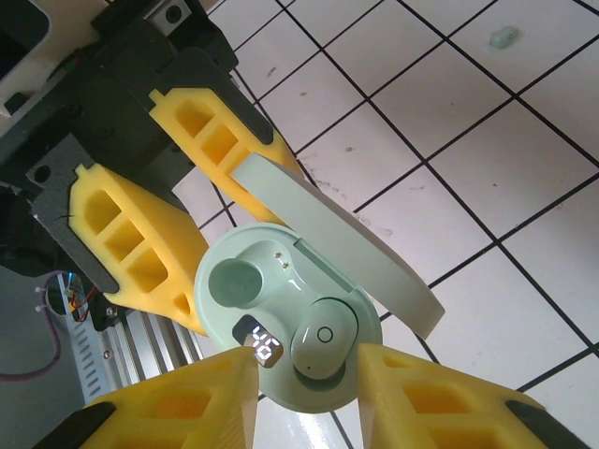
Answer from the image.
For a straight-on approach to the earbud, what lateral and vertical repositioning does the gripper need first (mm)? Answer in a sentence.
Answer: The sideways and vertical offset from the gripper's axis to the earbud is 4 mm right and 2 mm up.
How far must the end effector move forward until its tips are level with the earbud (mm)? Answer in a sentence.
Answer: Measured along the approach axis, the fingertips are short of the earbud by 7 mm.
